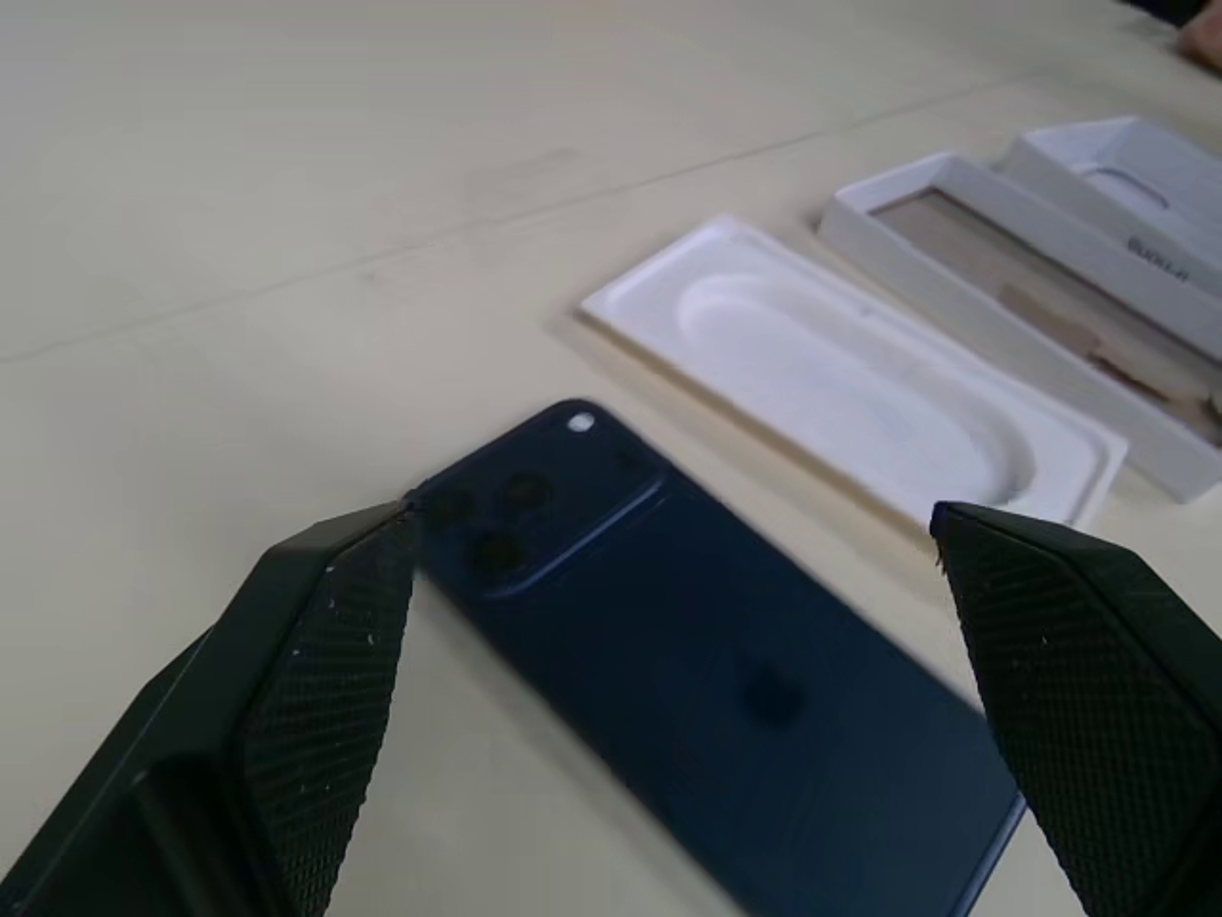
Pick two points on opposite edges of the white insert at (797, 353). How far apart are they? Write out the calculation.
Physical size: about 17.1 cm
Edge pixels: (641, 265), (1086, 517)
Apparent size = sqrt((1086 - 641)^2 + (517 - 265)^2) = 511 px
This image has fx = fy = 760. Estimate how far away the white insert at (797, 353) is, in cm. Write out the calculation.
Distance = focal length * physical size / apparent size = 760 * 17.1 / 511 = 25.4 cm
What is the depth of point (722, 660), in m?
0.182
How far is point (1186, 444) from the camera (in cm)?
24.0
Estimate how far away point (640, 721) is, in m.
0.168
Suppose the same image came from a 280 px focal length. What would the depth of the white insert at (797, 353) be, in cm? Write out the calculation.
Distance = focal length * physical size / apparent size = 280 * 17.1 / 511 = 9.4 cm
